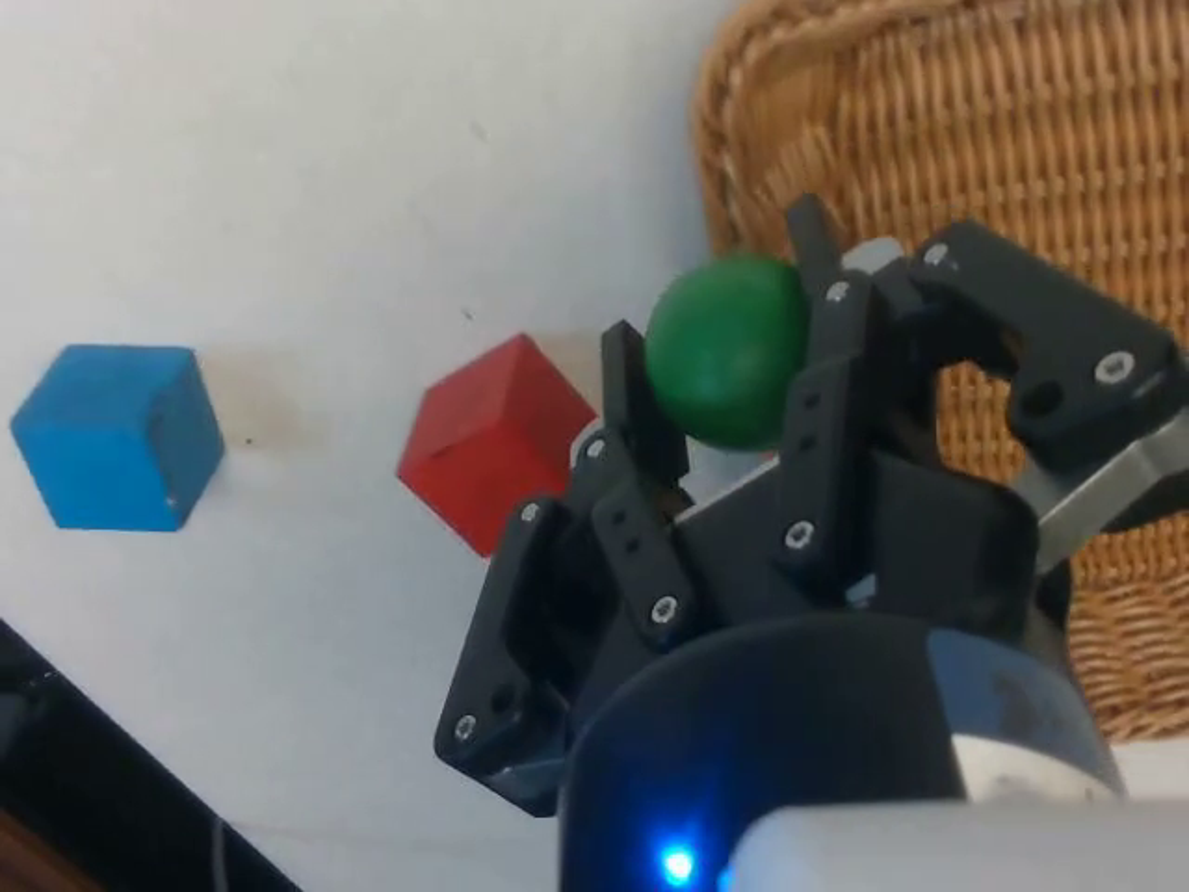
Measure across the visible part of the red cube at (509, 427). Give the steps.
True size ≈ 6.8 cm
Edges: (426, 502), (565, 379)
Size in pixels = √((565 - 426)² + (502 - 379)²) = 186 px
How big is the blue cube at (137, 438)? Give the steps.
True size ≈ 7.4 cm
Edges: (15, 438), (222, 438)
Size in pixels = 222 - 15 = 207 px
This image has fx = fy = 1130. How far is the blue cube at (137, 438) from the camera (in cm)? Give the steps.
Distance from the camera = focal length · true size / size in pixels = 1130 · 7.4 / 207 = 40.4 cm
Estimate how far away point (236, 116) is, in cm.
36.3
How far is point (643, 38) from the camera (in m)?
0.334
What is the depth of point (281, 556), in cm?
49.6
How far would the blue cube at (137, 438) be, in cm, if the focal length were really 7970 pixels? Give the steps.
Distance from the camera = focal length · true size / size in pixels = 7970 · 7.4 / 207 = 284.9 cm
